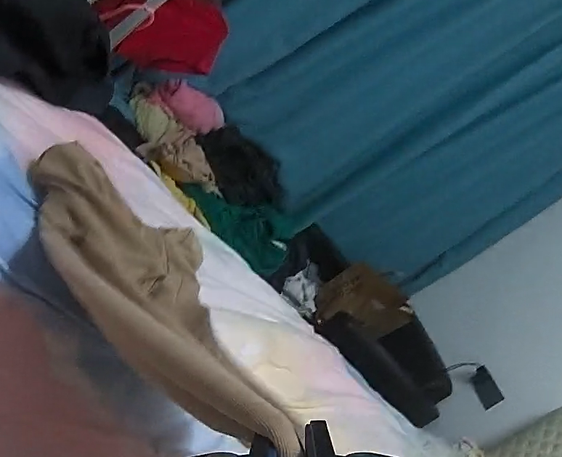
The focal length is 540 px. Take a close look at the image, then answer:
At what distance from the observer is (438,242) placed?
2.362 meters

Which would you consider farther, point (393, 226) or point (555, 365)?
point (393, 226)

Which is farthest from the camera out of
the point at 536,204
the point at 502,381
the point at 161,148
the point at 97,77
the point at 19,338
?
the point at 536,204

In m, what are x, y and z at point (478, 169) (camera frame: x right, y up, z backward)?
(0.826, 0.262, -2.211)

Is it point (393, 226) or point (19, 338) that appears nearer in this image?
point (19, 338)

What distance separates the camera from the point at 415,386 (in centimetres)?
178.3

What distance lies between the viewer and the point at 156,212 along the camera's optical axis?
78.3 cm

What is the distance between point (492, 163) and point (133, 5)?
158.5 centimetres

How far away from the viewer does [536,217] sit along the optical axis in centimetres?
236.2

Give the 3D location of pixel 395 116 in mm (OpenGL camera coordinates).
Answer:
(427, 428, -2021)

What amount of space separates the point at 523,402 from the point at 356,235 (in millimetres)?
953

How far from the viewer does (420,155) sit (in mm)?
2127

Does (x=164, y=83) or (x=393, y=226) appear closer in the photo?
(x=164, y=83)

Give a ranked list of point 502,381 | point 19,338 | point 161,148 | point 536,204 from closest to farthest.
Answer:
point 19,338 < point 161,148 < point 502,381 < point 536,204

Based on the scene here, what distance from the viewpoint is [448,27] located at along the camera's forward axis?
1.866 metres

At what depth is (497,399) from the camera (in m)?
1.854

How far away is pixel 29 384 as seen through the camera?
35.9cm

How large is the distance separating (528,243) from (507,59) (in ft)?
2.706

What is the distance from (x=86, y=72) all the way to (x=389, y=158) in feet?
5.067

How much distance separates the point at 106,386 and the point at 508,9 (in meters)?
2.001

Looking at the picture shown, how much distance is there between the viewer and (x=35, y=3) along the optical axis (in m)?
0.611

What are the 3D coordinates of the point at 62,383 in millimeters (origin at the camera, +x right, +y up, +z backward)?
(-169, -116, -387)

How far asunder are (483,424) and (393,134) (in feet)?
3.769
